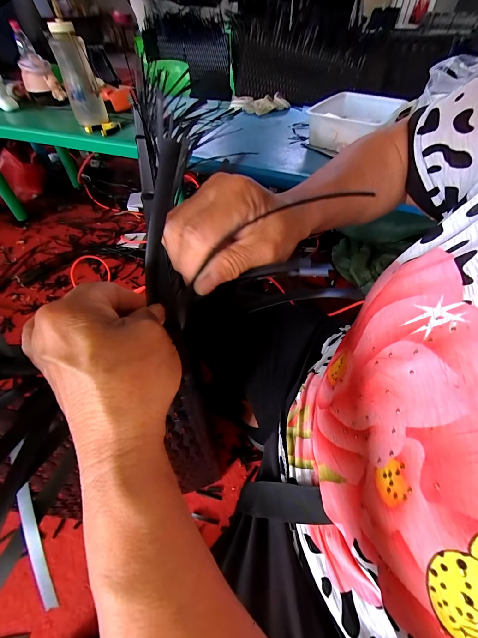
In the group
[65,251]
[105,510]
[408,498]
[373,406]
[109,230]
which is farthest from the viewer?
[109,230]

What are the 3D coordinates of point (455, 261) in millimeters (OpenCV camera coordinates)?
(130, -34, 160)

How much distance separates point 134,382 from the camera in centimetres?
11.7

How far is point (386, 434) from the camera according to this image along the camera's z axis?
15.2cm

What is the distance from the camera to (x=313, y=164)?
818mm

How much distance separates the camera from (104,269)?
3.986ft

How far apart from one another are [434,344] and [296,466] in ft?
0.601

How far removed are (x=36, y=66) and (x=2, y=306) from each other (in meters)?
0.958

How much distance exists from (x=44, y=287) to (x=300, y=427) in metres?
1.286

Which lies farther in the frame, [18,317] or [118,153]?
[18,317]

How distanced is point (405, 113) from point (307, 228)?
983 mm

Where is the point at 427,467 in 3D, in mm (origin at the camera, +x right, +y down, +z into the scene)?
(88, 69, 125)

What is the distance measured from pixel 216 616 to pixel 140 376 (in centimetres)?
9.1

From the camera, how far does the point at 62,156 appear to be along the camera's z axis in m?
1.733

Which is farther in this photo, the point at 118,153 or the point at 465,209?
the point at 118,153

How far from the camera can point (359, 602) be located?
0.668 feet

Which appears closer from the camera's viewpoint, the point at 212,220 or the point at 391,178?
the point at 212,220

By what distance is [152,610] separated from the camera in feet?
0.287

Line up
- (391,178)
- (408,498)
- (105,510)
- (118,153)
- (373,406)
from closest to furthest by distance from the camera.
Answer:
1. (105,510)
2. (408,498)
3. (373,406)
4. (391,178)
5. (118,153)

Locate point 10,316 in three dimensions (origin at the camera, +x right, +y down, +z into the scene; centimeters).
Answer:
(-90.1, -0.8, 105.3)

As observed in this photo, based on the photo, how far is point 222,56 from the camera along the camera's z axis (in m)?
1.971

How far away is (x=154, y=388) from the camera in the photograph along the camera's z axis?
0.402ft

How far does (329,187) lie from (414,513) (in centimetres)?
23.3
